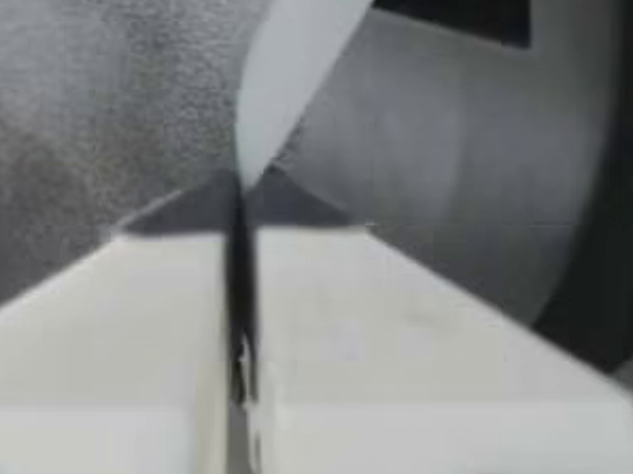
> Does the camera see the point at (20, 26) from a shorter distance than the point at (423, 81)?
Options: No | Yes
No
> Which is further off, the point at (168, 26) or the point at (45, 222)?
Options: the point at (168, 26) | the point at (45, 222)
the point at (45, 222)
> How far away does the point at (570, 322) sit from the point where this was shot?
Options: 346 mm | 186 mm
186 mm
